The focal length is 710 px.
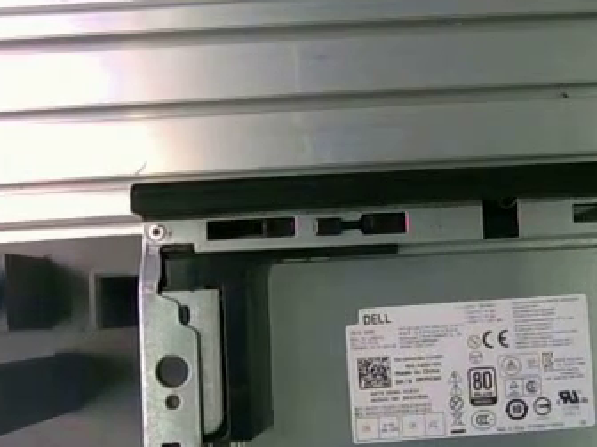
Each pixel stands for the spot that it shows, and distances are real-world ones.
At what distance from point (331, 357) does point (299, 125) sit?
0.651 ft

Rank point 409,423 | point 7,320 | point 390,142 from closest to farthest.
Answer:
point 409,423 < point 7,320 < point 390,142

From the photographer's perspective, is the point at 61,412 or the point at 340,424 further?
the point at 61,412

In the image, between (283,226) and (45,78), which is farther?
(45,78)

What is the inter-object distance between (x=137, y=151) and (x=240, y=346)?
216 mm

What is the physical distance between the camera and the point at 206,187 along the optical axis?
22.0 cm

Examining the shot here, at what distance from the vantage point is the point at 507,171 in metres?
0.209

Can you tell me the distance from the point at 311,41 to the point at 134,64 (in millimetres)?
98

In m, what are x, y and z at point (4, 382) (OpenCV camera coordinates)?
(-0.123, 0.068, 0.312)

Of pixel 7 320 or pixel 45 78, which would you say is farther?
pixel 45 78

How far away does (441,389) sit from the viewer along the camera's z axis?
21.5 cm

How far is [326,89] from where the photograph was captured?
39.4 centimetres

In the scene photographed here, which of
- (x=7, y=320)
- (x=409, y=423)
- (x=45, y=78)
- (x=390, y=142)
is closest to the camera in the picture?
(x=409, y=423)

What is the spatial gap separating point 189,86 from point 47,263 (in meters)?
0.122

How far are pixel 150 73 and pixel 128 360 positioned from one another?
0.157 metres

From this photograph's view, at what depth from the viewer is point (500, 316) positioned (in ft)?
0.703

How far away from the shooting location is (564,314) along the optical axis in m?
0.212

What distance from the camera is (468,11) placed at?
0.389 meters

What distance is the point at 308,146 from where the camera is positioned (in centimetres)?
39.1

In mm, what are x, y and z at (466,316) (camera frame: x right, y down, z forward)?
(53, 29, 216)

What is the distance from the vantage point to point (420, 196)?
21.2 cm

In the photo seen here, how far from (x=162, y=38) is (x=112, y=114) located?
0.050 m

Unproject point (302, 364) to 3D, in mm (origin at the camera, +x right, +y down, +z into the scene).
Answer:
(2, 44, 220)
